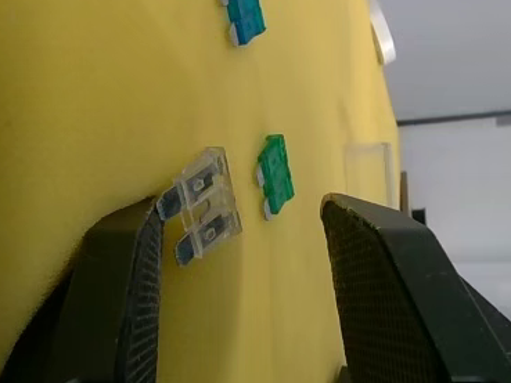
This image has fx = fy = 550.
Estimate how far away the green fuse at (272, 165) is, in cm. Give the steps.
Actual span: about 2.0 cm
Opposite edges: (266, 137), (281, 208)
Apparent span = sqrt((281 - 266)^2 + (208 - 137)^2) = 73 px
Distance = focal length * actual span / apparent span = 550 * 2.0 / 73 = 15.1 cm
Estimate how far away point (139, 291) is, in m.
0.07
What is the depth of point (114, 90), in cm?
8.4
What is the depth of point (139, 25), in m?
0.09
